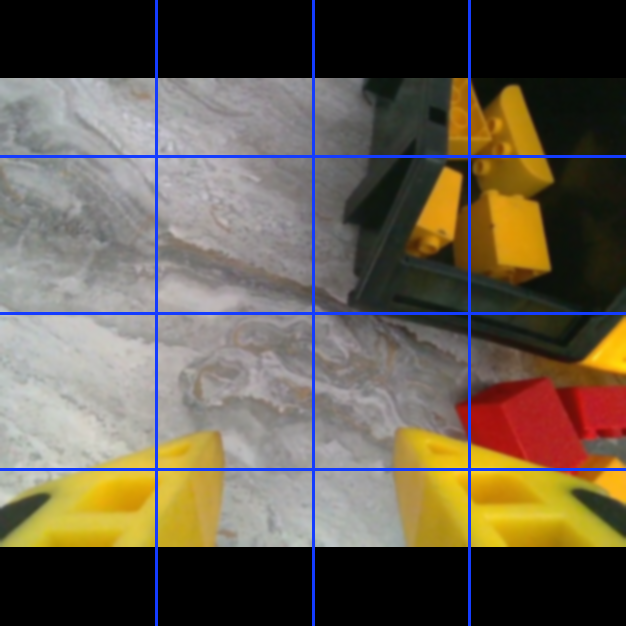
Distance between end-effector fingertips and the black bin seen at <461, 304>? 11.1 cm.
